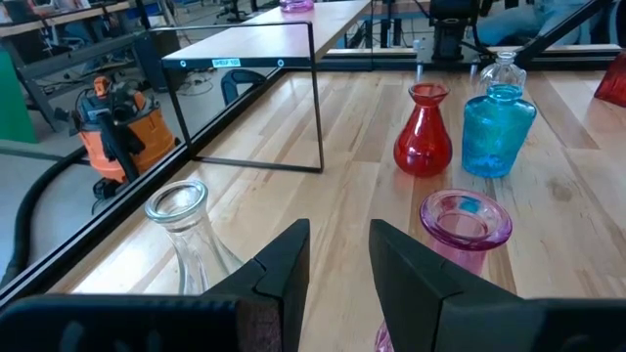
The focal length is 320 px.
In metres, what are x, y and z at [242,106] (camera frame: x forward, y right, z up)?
(0.604, -0.139, 0.139)

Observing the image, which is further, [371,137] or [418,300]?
[371,137]

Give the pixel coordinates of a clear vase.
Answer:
(181,211)

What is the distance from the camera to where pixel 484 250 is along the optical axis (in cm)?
11.6

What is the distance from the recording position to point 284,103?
0.619 m

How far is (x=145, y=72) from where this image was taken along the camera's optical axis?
3.453 m

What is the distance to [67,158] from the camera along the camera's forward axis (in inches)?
88.73

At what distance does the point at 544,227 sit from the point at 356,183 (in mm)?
196

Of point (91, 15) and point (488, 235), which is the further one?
point (91, 15)

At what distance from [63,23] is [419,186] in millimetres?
3860

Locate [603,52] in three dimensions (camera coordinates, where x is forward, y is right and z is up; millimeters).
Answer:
(634, 583, 255)

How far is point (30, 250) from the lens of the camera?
61.26 inches

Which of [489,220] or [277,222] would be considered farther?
[277,222]

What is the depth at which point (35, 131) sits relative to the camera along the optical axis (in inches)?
109.16

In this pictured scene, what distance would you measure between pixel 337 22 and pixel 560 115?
0.365m

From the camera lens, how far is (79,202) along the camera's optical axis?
1.847 m

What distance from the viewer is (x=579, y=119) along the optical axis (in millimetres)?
461

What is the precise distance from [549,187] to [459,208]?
294 mm
